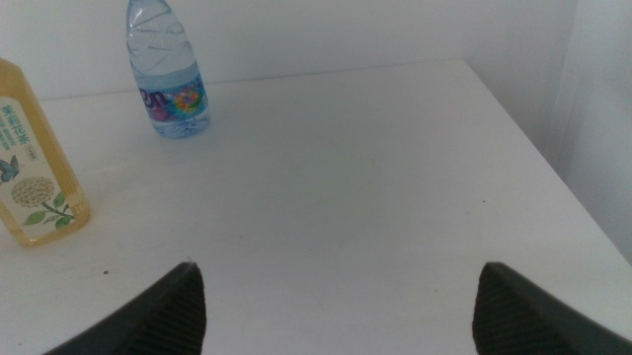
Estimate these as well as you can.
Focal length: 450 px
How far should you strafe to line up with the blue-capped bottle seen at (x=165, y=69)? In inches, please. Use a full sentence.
In the left-right direction, the blue-capped bottle seen at (x=165, y=69) is displaced from the claw by 6.3 in left.
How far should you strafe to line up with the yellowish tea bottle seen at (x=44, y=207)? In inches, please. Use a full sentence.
In the left-right direction, the yellowish tea bottle seen at (x=44, y=207) is displaced from the claw by 8.7 in left.
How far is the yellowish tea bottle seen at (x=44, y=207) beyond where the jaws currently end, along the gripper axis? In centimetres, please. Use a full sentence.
The forward distance from the fingertips along the gripper's axis to the yellowish tea bottle seen at (x=44, y=207) is 22.3 cm.
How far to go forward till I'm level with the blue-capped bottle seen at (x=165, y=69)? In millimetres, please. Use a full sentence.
The along-axis distance from the fingertips to the blue-capped bottle seen at (x=165, y=69) works out to 360 mm.
